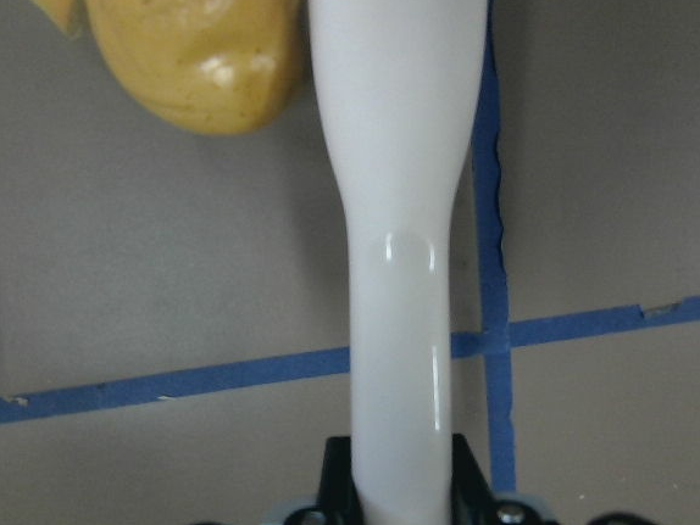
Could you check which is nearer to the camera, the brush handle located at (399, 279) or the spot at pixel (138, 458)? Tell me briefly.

That would be the brush handle located at (399, 279).

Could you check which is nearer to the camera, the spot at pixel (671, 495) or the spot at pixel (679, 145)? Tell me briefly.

The spot at pixel (679, 145).

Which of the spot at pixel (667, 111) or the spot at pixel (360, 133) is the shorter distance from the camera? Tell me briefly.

The spot at pixel (360, 133).

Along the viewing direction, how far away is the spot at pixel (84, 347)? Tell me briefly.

Roughly 19.3cm from the viewpoint.

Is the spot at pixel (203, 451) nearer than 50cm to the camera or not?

yep

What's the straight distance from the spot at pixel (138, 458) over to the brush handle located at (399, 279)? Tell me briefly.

Estimated: 13.4cm.

